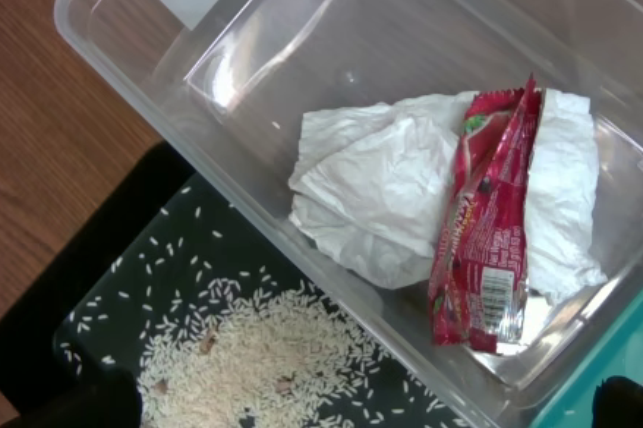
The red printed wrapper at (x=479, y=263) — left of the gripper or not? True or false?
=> false
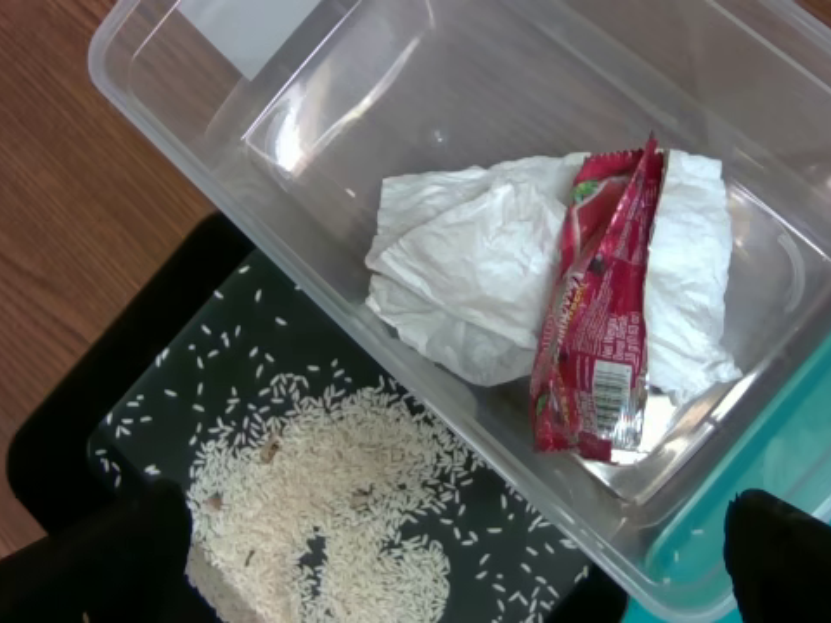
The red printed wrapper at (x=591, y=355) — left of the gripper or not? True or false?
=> false
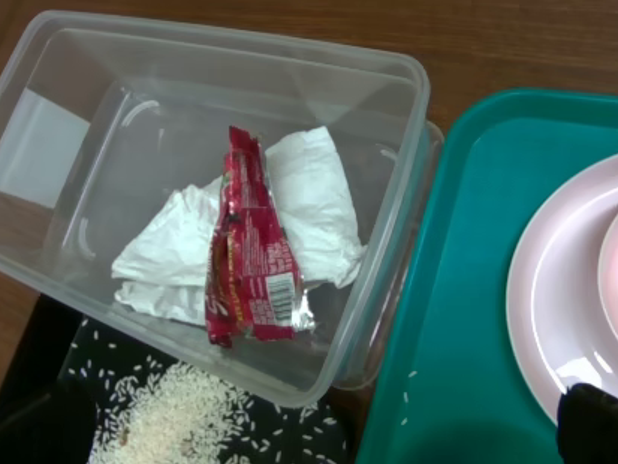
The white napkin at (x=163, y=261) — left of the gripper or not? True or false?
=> true
